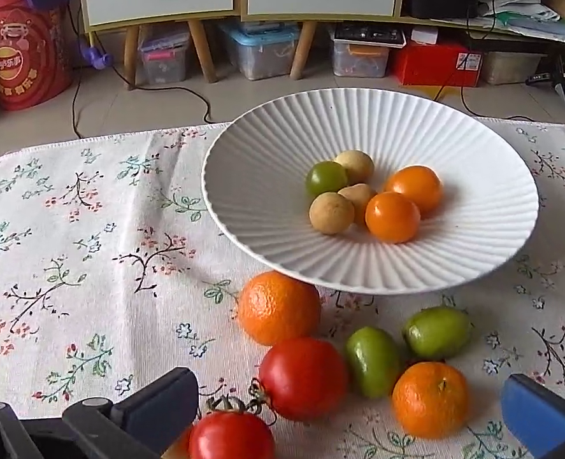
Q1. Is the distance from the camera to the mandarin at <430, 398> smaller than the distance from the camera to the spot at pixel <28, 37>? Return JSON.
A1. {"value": true}

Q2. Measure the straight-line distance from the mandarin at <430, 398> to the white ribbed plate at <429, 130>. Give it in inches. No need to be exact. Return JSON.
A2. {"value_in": 8}

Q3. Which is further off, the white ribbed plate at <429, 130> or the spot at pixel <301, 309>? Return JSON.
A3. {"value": "white ribbed plate at <429, 130>"}

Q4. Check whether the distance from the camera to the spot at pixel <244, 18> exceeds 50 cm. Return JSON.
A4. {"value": true}

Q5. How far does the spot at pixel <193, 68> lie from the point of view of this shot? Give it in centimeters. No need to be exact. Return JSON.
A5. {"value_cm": 120}

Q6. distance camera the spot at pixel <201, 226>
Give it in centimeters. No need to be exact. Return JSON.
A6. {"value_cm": 31}

